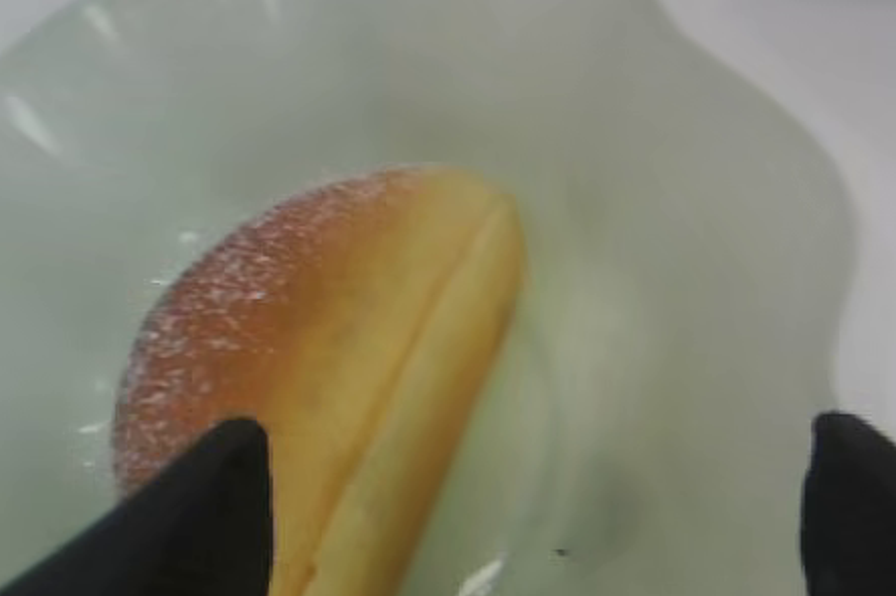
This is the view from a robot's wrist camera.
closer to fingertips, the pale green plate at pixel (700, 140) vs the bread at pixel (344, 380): The bread.
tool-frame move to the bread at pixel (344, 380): Left by 36 mm / down by 24 mm / forward by 66 mm.
